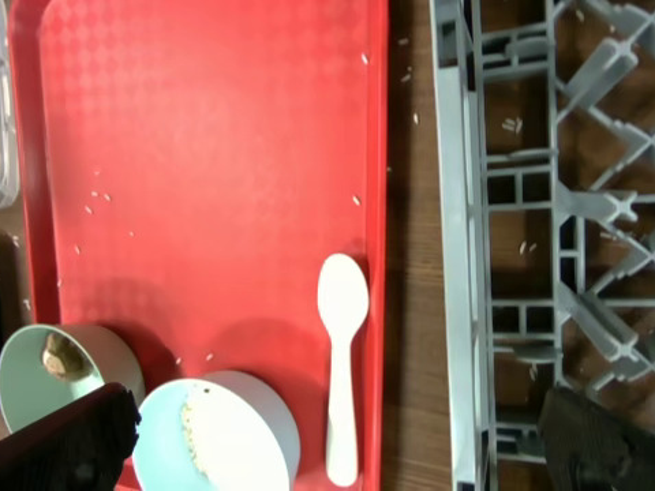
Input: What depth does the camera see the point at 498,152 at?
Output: Roughly 24.4 cm
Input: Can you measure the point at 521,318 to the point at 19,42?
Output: Roughly 41.1 cm
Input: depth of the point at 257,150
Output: Roughly 29.5 cm
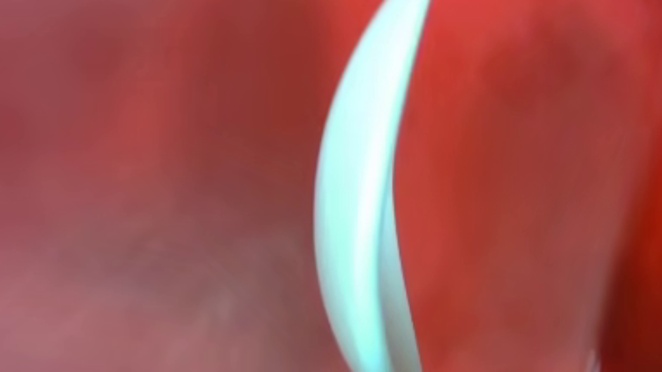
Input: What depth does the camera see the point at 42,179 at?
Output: Roughly 11.1 cm
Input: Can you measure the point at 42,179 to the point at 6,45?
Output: Roughly 2.4 cm
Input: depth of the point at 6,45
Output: Roughly 10.4 cm
